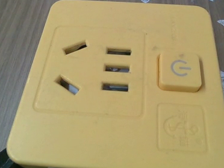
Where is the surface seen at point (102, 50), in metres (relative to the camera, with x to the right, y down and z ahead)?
(-0.003, -0.011, 0.076)

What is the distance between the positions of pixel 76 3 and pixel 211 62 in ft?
0.171

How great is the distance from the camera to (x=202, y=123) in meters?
0.063

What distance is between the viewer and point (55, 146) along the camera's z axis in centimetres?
6.3

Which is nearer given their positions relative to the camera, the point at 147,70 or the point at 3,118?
the point at 147,70

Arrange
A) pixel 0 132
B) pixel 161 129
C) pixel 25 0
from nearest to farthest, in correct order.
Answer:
pixel 161 129
pixel 0 132
pixel 25 0

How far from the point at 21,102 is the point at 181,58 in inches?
1.92

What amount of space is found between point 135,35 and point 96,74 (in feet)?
0.062

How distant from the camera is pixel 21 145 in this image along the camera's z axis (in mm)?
64

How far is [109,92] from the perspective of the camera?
6.9 centimetres

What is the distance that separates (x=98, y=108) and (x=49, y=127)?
0.047 feet

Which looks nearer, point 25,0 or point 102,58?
point 102,58

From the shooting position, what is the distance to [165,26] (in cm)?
7.9

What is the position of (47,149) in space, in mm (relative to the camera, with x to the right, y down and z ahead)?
(-17, 17, 63)

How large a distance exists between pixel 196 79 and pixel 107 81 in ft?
0.084

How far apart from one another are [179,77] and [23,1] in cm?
21.2

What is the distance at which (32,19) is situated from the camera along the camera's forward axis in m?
0.218

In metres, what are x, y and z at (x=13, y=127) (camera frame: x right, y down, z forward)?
(-0.027, 0.012, 0.067)

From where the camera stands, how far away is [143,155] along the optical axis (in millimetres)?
61

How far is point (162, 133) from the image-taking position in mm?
63

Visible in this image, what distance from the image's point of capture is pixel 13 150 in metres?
0.064

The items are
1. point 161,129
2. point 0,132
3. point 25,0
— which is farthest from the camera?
point 25,0

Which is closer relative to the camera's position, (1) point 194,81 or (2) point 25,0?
(1) point 194,81
